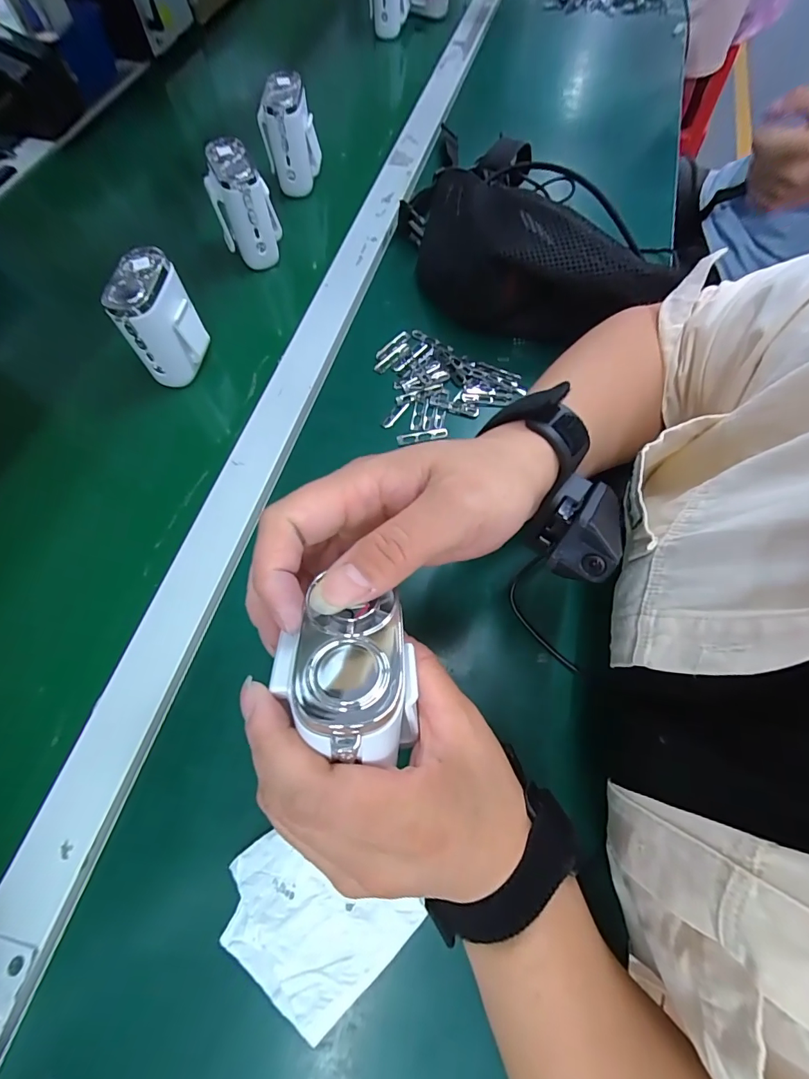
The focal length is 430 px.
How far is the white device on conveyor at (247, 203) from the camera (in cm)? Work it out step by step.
Edge pixels: (218, 137), (268, 269)
Real size ≈ 13.8 cm
Size in the image = √((268 - 218)² + (269 - 137)²) = 141 px
Distance from the camera = focal length × real size / size in the image = 430 × 13.8 / 141 = 42.1 cm
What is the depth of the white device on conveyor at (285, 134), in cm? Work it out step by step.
Edge pixels: (272, 73), (307, 195)
Real size ≈ 14.1 cm
Size in the image = √((307 - 272)² + (195 - 73)²) = 127 px
Distance from the camera = focal length × real size / size in the image = 430 × 14.1 / 127 = 47.7 cm
